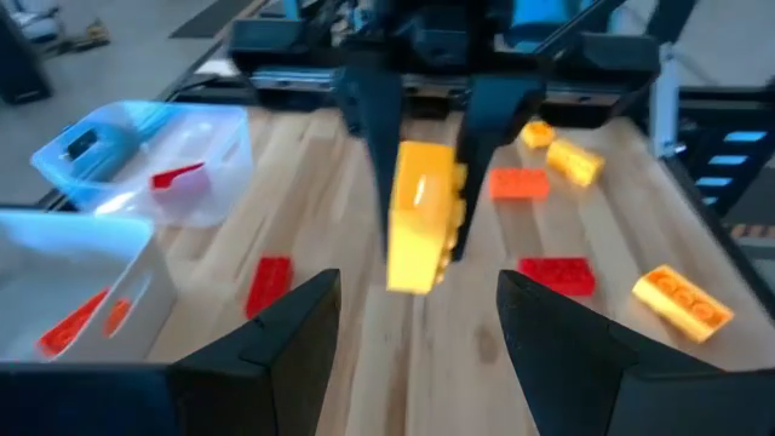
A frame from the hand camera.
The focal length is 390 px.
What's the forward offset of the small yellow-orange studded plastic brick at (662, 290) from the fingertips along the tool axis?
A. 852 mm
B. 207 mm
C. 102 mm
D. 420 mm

B.

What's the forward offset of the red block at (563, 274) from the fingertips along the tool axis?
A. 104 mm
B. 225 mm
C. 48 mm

B.

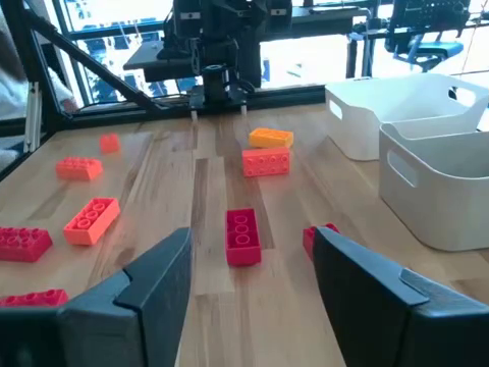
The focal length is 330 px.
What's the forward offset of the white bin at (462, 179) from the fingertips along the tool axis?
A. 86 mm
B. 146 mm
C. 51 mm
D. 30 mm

B.

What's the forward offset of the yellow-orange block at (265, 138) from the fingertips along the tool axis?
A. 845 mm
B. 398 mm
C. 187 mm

B.

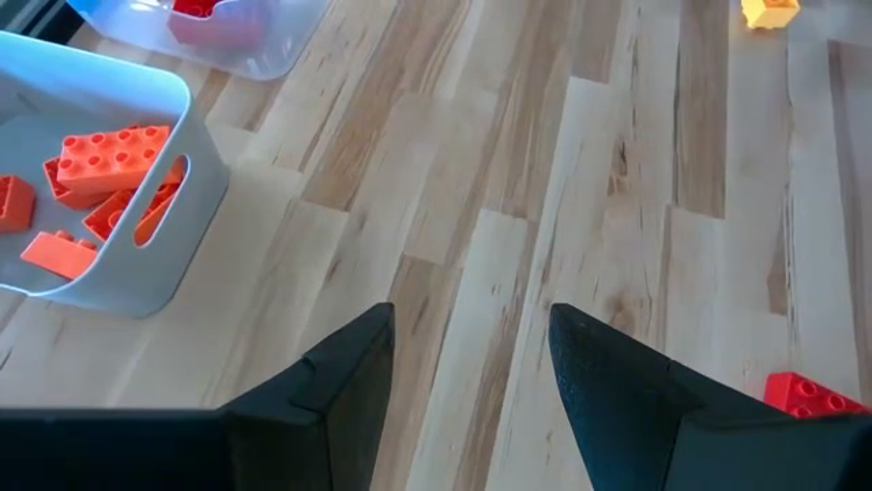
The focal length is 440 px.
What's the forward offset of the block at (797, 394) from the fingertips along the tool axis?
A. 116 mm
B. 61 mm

A.

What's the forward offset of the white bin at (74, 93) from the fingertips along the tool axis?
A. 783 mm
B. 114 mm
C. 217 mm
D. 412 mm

C.

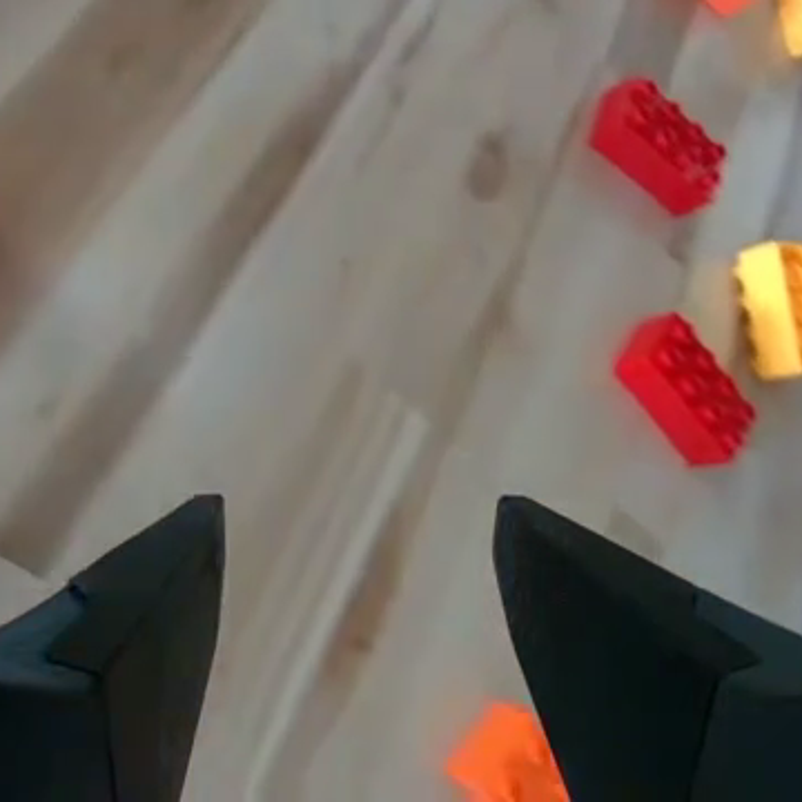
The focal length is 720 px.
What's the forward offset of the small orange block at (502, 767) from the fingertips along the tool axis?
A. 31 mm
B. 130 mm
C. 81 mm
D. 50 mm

C.

